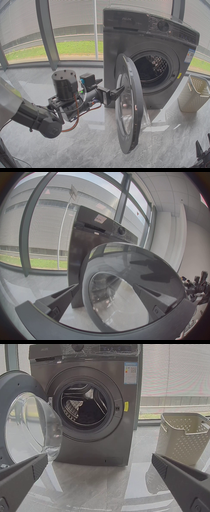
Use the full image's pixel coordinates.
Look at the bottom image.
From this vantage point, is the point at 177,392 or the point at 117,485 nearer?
the point at 117,485

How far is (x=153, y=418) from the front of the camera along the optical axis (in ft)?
4.333

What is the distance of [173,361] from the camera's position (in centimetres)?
94.5

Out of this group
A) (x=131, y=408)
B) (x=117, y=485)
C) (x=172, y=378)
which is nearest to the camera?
(x=131, y=408)

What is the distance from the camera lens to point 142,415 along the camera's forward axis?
1291mm

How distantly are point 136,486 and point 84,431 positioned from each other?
482mm

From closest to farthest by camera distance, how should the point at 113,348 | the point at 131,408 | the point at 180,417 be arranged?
the point at 113,348 → the point at 131,408 → the point at 180,417

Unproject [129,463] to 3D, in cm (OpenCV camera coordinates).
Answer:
(18.8, 27.5, 86.9)

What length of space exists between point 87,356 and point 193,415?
0.932 metres

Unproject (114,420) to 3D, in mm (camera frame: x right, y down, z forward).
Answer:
(51, -42, 632)

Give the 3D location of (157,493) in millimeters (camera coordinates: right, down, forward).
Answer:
(322, 418, 638)

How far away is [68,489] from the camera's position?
0.668 metres

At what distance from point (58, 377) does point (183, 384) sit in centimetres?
132.8

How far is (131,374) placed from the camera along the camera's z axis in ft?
1.626

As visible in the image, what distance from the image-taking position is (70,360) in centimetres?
45.3

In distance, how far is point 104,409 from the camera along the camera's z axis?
0.643m

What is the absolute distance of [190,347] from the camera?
0.845m

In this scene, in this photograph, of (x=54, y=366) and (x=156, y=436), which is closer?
(x=54, y=366)

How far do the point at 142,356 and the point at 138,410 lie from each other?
21.30 inches

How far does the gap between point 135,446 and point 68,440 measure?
61.6 cm

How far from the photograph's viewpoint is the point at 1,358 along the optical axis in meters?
0.933

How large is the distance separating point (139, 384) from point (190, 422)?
0.578 metres

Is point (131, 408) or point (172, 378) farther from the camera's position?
point (172, 378)
